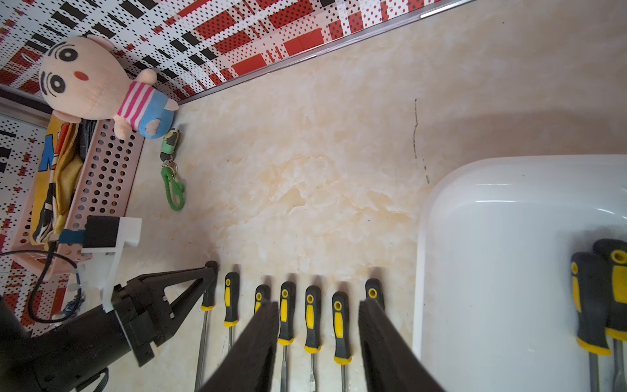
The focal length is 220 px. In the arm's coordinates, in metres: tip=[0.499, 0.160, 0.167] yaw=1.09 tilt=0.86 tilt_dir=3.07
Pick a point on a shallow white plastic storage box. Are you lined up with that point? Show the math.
Shallow white plastic storage box: at (481, 220)
Going straight down, the gripper lands at: (375, 290)
Error right in the image ≈ 0.096 m
Error up in the image ≈ 0.058 m
Image right, in the arm's axes = (cos(yaw), sin(yaw)) = (cos(1.09), sin(1.09)) = (0.462, 0.887)
Image up, in the arm's axes = (-sin(yaw), cos(yaw)) = (-0.887, 0.462)
Move = error right × image right + error up × image up = 0.096 × (0.462, 0.887) + 0.058 × (-0.887, 0.462) = (-0.007, 0.112) m
Target = tip + move = (0.499, 0.160) + (-0.007, 0.112) = (0.492, 0.272) m
Length of the move = √((-0.007)² + 0.112²) = 0.112 m
Lined up (within 0.02 m)? 0.112 ≥ 0.02, so no
